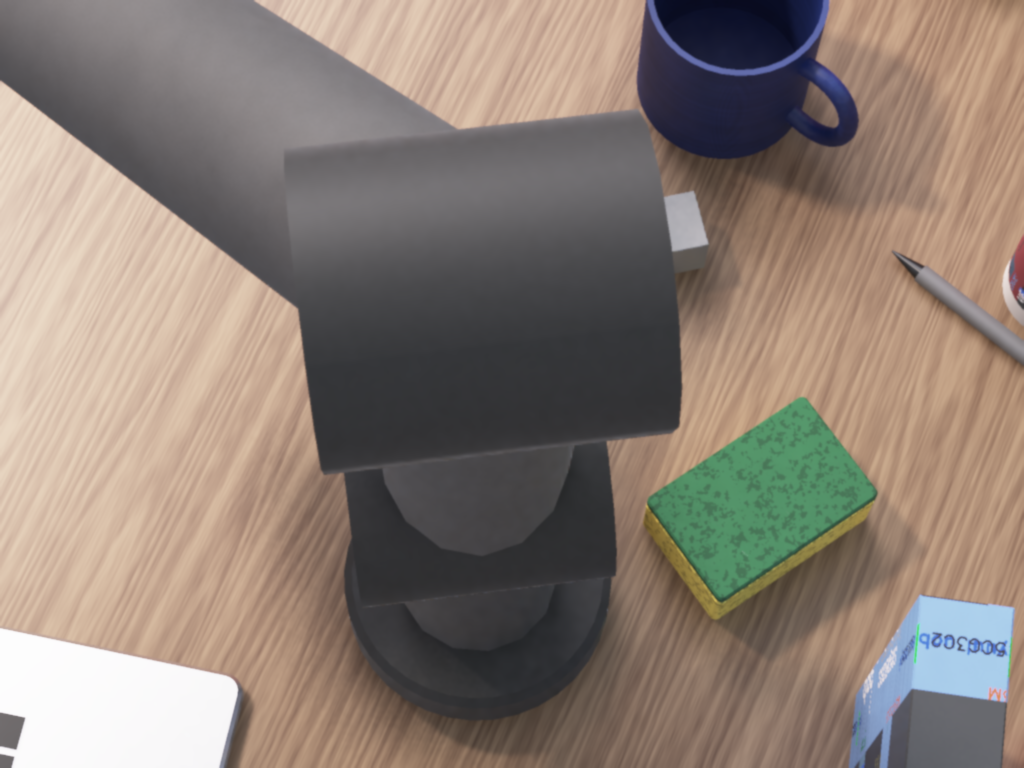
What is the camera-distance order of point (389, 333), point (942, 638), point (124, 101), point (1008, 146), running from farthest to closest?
point (1008, 146)
point (942, 638)
point (124, 101)
point (389, 333)

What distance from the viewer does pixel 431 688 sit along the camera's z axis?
112.6cm

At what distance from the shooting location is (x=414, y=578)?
97.0 centimetres

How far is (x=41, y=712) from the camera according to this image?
3.754 feet

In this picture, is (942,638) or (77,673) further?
(77,673)

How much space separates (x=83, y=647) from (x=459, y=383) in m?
0.530

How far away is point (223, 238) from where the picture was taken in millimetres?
760

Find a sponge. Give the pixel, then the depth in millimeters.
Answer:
(758,507), 1151 millimeters

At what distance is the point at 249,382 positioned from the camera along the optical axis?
121.3cm

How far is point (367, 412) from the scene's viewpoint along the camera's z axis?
678 millimetres

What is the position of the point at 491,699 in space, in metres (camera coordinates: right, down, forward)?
(-0.009, 0.146, 1.125)

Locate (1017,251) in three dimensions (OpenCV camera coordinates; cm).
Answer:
(25.0, -6.5, 120.0)

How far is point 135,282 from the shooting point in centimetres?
123.1

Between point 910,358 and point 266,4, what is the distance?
386 millimetres

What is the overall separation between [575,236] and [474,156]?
4.0 centimetres

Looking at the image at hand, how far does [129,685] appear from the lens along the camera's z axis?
3.769ft

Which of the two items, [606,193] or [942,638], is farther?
[942,638]

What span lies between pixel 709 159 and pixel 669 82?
0.066 metres
